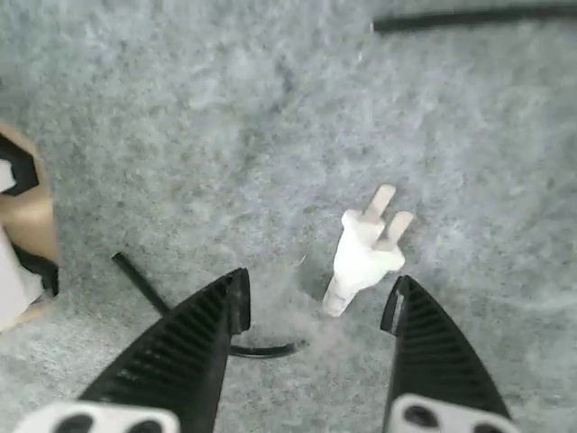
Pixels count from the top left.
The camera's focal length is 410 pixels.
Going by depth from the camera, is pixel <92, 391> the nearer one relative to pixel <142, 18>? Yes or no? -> yes
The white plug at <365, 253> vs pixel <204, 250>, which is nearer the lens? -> the white plug at <365, 253>
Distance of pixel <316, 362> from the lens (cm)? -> approximately 17.8 centimetres
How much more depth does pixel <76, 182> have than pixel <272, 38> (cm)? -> approximately 4.1 centimetres
